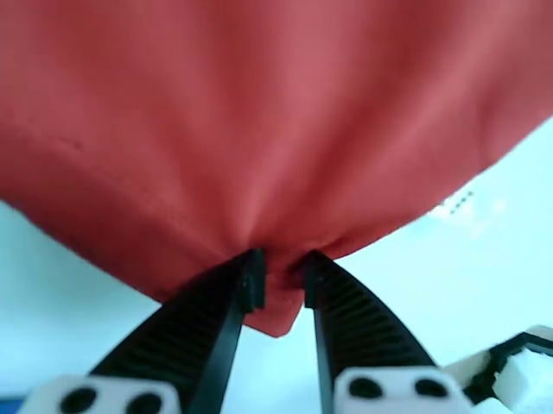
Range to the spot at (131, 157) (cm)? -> Estimated at 11.1 centimeters.
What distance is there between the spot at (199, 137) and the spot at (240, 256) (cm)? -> About 4.0 centimeters, straight-line.
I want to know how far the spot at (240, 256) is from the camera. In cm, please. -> It's roughly 12.7 centimeters from the lens.
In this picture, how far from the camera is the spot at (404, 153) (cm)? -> Maybe 12.5 centimeters.
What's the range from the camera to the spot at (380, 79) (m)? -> Roughly 0.117 meters.
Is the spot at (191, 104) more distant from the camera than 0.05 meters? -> Yes.
